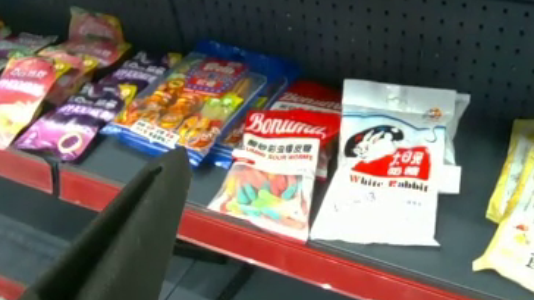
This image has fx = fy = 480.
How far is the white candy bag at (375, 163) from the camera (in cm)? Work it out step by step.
True size ~ 11.6 cm
Edge pixels: (339, 159), (440, 171)
Apparent size = sqrt((440 - 339)**2 + (171 - 159)**2) = 102 px
Depth = focal length * true size / apparent size = 480 * 11.6 / 102 = 54.6 cm
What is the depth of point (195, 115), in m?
0.65
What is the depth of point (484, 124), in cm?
67.3
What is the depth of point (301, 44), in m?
0.72
